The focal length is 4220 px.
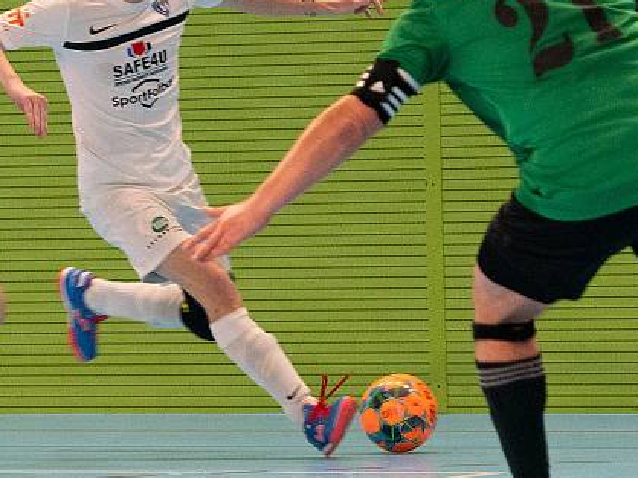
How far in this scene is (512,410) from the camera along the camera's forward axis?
10.5 m

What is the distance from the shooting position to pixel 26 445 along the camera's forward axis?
18134 mm

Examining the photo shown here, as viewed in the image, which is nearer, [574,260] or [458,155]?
[574,260]

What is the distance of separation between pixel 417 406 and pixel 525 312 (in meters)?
5.91

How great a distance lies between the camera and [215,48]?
69.7 ft

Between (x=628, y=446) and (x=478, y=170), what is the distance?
13.7 feet

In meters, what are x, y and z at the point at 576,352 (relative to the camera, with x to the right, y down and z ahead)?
(1.24, 0.55, 20.43)

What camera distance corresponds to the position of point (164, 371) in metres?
21.5

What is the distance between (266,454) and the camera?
16771mm

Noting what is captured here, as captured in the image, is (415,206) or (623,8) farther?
(415,206)

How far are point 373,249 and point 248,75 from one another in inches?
42.9

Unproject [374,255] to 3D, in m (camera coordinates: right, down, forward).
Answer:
(0.28, 0.08, 20.99)

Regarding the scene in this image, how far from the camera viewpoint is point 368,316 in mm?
21027

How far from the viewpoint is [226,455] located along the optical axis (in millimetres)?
16678

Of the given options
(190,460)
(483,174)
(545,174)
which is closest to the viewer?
(545,174)

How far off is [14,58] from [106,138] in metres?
5.41

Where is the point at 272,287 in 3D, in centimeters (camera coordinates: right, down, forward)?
(-23, 25, 2126)

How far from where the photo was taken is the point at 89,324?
731 inches

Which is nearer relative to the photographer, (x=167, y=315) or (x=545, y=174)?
(x=545, y=174)

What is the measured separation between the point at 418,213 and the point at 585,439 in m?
3.49

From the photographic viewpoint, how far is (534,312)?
1061 cm

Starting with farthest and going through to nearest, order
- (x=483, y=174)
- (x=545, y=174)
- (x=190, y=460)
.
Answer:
(x=483, y=174)
(x=190, y=460)
(x=545, y=174)

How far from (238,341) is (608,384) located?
4.59 metres
